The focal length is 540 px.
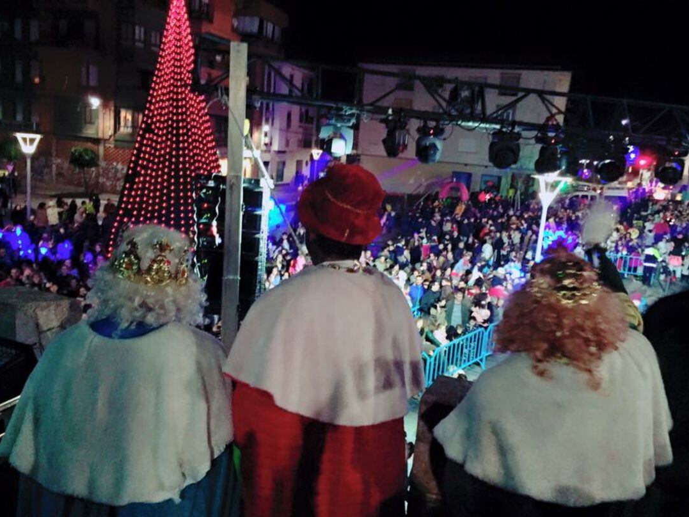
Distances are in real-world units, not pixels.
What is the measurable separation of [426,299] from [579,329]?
9264 mm

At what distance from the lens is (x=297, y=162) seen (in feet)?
121

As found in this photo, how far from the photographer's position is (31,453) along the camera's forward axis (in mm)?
2107

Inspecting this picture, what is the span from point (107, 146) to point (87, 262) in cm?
2383

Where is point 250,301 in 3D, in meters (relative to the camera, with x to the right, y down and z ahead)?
(-1.12, 0.51, 6.47)

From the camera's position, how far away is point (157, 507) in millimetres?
2171

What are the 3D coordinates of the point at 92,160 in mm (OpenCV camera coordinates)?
(-12964, -5051, 27899)

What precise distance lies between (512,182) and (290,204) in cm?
1435

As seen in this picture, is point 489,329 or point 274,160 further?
point 274,160

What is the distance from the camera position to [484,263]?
14979mm

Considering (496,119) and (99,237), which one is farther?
(99,237)

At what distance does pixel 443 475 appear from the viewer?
243 cm

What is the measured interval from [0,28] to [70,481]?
3890 centimetres

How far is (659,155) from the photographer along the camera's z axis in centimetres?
1074

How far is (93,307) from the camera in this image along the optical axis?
2.23 m

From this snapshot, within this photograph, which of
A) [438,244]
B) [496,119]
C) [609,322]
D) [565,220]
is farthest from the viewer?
[565,220]

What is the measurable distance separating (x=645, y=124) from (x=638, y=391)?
924cm

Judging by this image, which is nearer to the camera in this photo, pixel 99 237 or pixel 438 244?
pixel 99 237

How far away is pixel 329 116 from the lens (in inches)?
347

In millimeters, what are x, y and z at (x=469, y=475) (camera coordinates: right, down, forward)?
(476, 822, 2059)

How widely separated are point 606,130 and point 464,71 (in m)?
26.8

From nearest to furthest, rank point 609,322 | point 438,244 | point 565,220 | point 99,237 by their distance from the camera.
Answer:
point 609,322
point 99,237
point 438,244
point 565,220

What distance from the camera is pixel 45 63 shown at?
3141 centimetres
